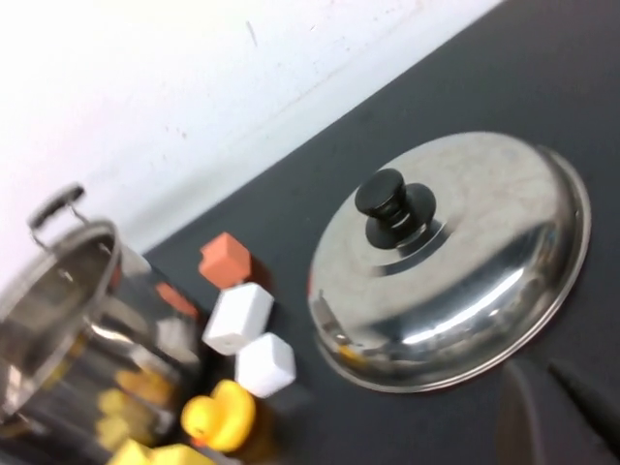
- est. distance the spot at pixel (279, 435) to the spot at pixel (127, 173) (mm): 439
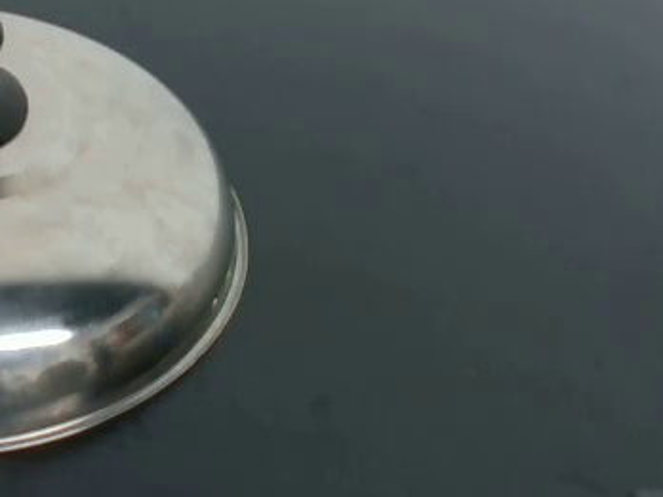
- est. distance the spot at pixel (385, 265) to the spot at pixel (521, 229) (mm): 71
